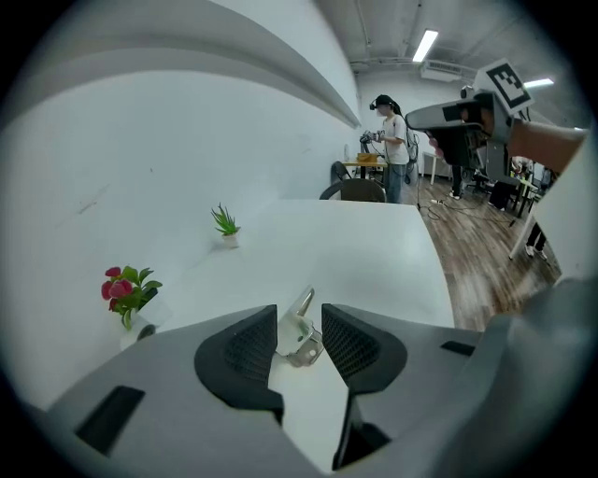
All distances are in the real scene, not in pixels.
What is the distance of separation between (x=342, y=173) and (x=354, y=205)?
1258 mm

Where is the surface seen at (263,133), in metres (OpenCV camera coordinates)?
(-0.161, -0.470, 0.545)

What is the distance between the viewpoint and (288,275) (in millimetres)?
288

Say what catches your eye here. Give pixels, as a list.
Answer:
- small metal bracket (303, 339)

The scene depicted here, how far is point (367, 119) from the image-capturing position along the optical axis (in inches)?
122.15

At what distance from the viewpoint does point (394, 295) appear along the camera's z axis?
0.209 metres

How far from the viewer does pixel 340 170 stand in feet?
4.996

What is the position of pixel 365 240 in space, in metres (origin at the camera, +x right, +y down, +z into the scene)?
(0.170, 0.007, 0.343)

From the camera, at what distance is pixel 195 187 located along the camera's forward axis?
0.350 m

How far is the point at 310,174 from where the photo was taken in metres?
1.032

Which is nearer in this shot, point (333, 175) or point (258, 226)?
point (258, 226)

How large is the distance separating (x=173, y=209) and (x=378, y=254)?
534mm

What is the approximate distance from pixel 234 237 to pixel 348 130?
288.9 cm

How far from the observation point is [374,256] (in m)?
0.293

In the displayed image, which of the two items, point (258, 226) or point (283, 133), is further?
point (283, 133)

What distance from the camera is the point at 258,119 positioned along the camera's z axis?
0.497 m

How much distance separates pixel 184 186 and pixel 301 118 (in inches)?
34.62

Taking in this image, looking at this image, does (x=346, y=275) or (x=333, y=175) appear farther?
(x=333, y=175)
